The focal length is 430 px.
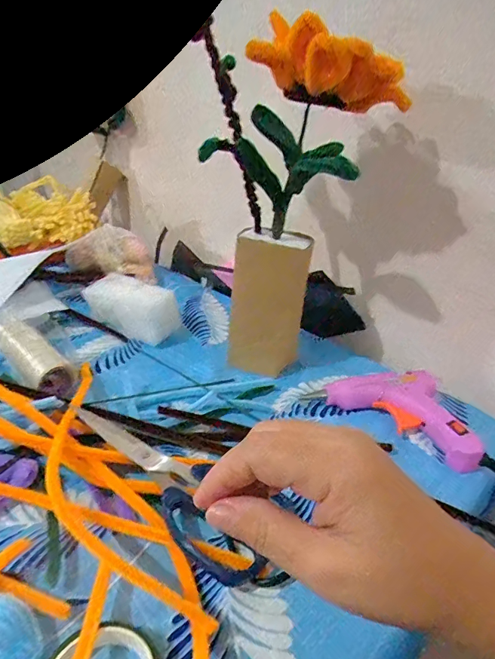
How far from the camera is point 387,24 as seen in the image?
442 mm

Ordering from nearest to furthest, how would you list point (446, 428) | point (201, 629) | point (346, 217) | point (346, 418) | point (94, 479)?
point (201, 629) < point (94, 479) < point (446, 428) < point (346, 418) < point (346, 217)

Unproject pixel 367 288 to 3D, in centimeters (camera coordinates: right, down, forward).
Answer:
(13.4, -4.6, 47.6)

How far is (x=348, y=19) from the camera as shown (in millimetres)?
493

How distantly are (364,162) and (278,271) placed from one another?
0.151m

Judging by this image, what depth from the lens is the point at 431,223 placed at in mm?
411

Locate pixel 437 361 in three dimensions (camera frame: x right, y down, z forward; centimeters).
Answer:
(19.9, 3.4, 44.4)

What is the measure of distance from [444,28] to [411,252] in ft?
0.623

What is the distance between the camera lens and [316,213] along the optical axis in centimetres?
49.6

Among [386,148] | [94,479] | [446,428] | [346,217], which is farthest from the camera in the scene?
[346,217]

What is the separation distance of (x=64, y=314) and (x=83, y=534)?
32.7cm

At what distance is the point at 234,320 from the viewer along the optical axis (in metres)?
0.417

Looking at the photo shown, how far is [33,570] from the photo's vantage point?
23.6 cm

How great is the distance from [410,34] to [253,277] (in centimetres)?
27.9

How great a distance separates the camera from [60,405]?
33.0 cm

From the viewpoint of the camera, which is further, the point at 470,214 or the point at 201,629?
the point at 470,214

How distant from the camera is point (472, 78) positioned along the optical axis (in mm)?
343

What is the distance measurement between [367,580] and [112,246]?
53.4 centimetres

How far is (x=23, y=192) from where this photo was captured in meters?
0.767

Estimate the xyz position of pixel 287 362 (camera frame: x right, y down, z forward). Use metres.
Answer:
(0.040, 0.033, 0.426)

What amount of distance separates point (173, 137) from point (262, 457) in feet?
1.906

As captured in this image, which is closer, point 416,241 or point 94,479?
point 94,479

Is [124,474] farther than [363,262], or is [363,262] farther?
[363,262]
